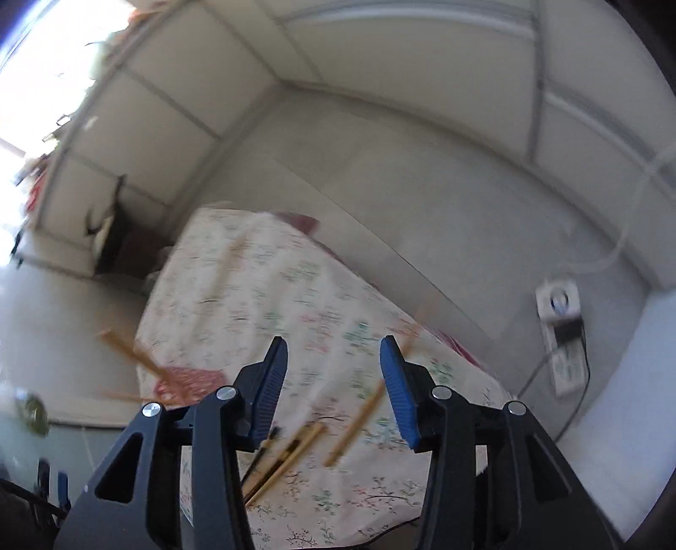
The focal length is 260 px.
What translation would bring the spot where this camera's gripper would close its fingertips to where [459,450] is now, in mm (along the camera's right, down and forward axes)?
(30, 5, -81)

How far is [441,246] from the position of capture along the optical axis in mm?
498

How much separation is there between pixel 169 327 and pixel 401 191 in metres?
0.59

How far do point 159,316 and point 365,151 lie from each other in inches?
25.64

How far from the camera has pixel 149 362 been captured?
0.897ft

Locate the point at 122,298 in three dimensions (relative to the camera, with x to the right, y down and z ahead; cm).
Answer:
(-98.1, 8.9, 91.0)

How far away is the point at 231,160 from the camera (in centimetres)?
97.5

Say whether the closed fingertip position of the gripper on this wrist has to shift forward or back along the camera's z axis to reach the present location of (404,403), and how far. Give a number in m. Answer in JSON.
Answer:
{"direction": "back", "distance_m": 0.054}

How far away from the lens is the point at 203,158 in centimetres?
102.4

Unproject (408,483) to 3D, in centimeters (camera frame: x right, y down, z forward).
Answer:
(7.6, 20.7, 19.7)

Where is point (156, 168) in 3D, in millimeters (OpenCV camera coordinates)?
(-787, -495, 883)

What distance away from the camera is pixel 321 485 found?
0.24 metres

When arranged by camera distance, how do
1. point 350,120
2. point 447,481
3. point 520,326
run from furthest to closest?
point 350,120 > point 520,326 > point 447,481

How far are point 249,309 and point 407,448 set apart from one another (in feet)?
0.86

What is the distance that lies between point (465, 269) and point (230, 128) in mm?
1158

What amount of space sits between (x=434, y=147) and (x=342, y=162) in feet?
0.84

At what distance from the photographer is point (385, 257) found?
55.5cm

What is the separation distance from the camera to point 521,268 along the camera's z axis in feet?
1.34

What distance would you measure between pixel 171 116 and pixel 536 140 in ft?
4.04

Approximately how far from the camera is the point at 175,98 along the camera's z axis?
729 millimetres

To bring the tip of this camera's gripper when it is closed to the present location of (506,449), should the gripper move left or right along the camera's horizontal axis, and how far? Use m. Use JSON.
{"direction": "right", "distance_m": 0.046}

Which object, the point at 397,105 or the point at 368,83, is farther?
the point at 397,105

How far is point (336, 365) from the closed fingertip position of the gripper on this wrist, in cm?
14.8

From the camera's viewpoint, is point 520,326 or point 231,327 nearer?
point 231,327

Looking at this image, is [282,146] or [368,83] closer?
[368,83]

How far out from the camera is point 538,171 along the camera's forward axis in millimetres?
412

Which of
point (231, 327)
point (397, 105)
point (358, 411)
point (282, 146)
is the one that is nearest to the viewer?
point (358, 411)
